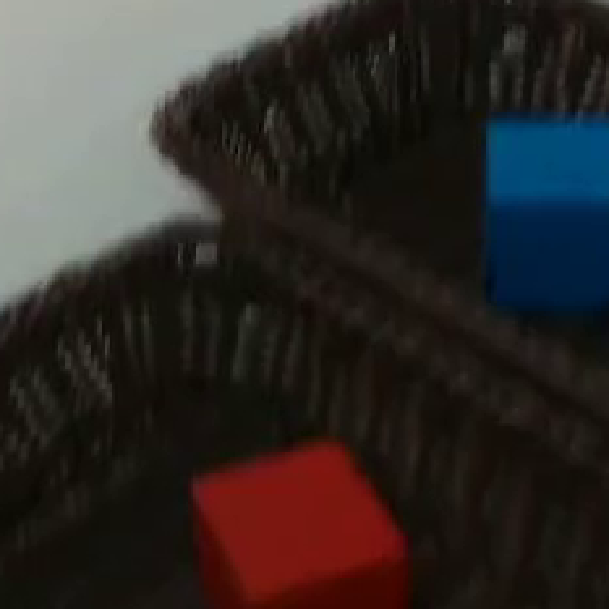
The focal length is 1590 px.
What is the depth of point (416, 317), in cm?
51.7
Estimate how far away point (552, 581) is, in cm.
48.8
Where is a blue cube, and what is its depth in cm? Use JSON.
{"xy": [555, 207], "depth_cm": 54.9}
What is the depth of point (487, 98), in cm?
67.3
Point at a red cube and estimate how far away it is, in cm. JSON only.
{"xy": [301, 563], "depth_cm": 44.3}
